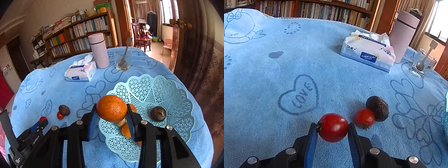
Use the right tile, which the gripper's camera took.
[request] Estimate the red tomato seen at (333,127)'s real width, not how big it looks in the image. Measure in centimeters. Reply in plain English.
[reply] The real width of the red tomato seen at (333,127) is roughly 2.8 centimeters.
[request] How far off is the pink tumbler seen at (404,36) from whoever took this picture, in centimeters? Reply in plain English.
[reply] The pink tumbler seen at (404,36) appears at a camera distance of 29.7 centimeters.
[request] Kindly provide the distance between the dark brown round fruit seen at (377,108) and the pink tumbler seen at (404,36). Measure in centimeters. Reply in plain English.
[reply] Measured in 3D, the distance from the dark brown round fruit seen at (377,108) to the pink tumbler seen at (404,36) is 26.5 centimeters.
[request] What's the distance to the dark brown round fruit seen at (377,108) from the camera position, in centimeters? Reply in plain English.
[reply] The dark brown round fruit seen at (377,108) lies at roughly 16.1 centimeters from the camera.
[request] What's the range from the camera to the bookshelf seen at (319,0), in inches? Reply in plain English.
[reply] From the viewpoint of this photo, the bookshelf seen at (319,0) is 41.5 inches away.
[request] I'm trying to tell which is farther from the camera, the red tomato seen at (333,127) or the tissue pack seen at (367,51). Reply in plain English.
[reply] Of the two, the red tomato seen at (333,127) and the tissue pack seen at (367,51), the farther is the tissue pack.
